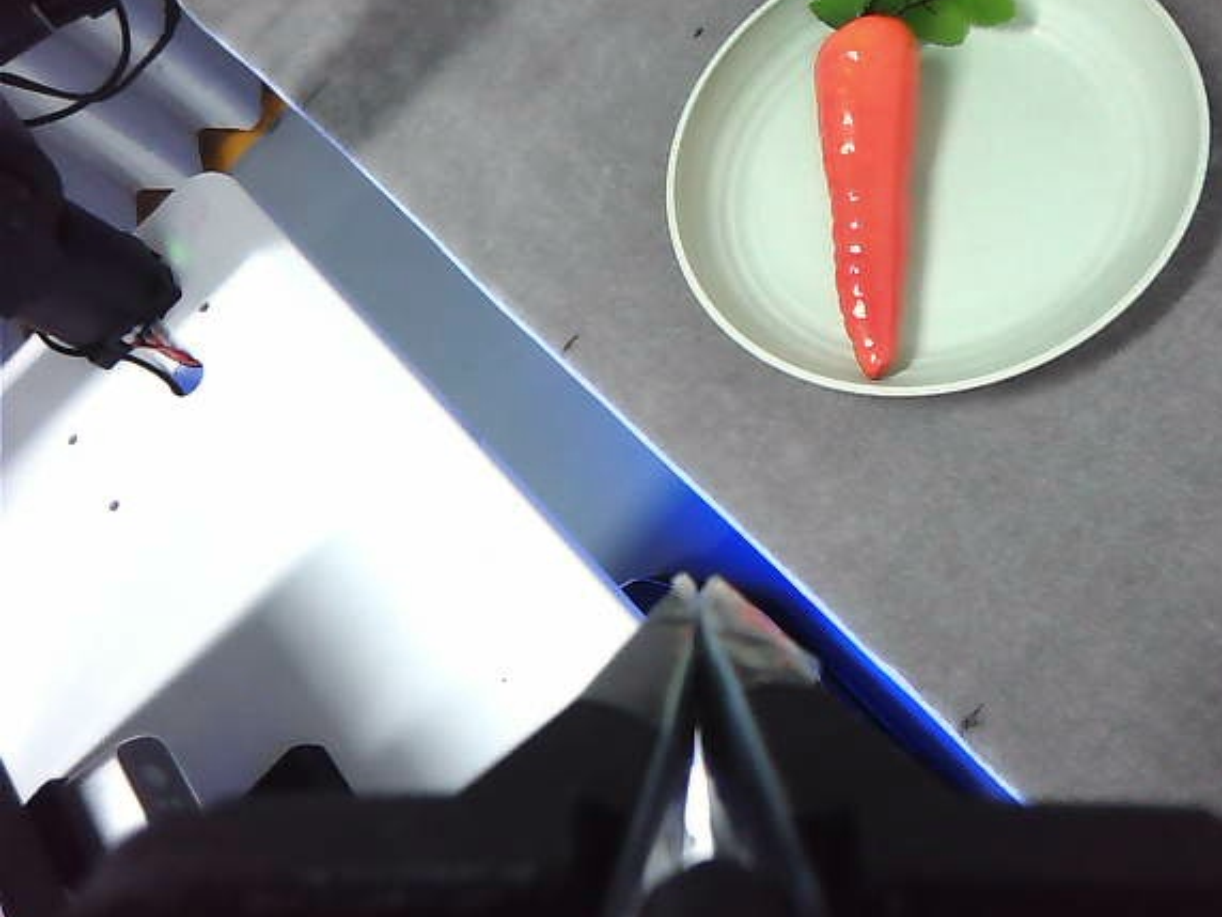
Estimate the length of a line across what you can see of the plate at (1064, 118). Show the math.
Actual size ≈ 19.5 cm
Edges: (676, 248), (1204, 88)
Size in the image = √((1204 − 676)² + (248 − 88)²) = 552 px
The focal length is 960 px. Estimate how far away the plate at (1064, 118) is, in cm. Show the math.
Distance from the camera = focal length × actual size / size in the image = 960 × 19.5 / 552 = 33.9 cm
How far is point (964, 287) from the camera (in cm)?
36.3
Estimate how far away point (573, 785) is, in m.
0.080
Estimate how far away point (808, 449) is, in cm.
36.3
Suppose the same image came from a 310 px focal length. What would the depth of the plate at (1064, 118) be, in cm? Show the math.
Distance from the camera = focal length × actual size / size in the image = 310 × 19.5 / 552 = 11.0 cm
